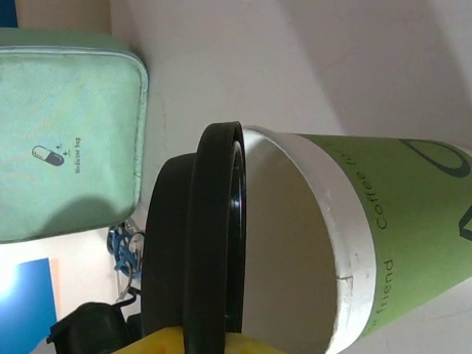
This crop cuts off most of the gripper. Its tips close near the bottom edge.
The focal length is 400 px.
With respect to the fingers, the green cup @ (407, 238) is located on the right.
The gripper's remaining advance to be level with the green cup @ (407, 238) is 0.03 m.
Distance from the claw tips to the black lid @ (213, 258) is estimated at 0.03 m.
